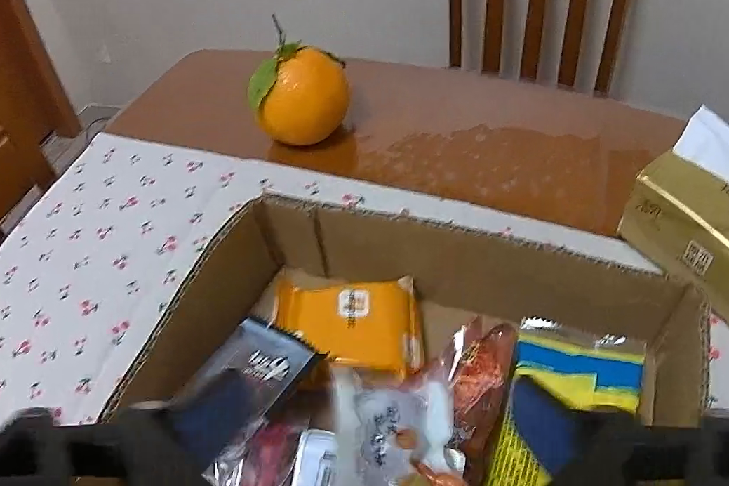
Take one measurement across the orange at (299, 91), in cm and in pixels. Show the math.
Physical span ≈ 8.5 cm
Edge pixels: (280, 144), (316, 47)
Span in pixels = √((316 - 280)² + (144 - 47)²) = 103 px
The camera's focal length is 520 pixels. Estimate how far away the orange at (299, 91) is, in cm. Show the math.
Distance from the camera = focal length × physical span / span in pixels = 520 × 8.5 / 103 = 42.9 cm
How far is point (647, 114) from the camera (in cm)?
44.0
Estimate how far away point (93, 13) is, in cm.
147.6
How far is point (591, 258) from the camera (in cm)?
24.6
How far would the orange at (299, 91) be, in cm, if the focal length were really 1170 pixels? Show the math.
Distance from the camera = focal length × physical span / span in pixels = 1170 × 8.5 / 103 = 96.6 cm
